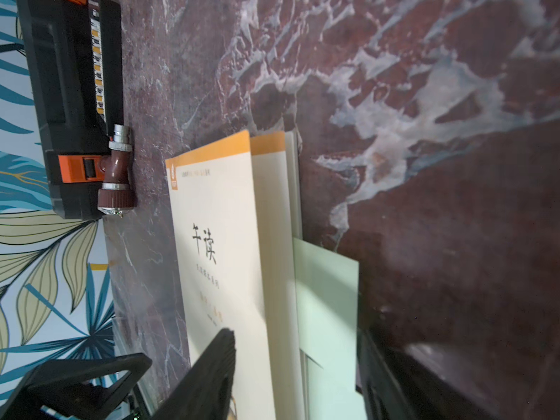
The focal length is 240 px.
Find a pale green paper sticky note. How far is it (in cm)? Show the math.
Location: (326, 271)
Endpoints: (326, 249), (326, 373)
Span in pixels = 373 - 249 = 124 px
Actual span ≈ 5.7 cm
Depth = focal length * actual span / span in pixels = 240 * 5.7 / 124 = 11.0 cm
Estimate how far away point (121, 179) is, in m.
0.308
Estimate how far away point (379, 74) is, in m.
0.081
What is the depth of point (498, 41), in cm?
6.0
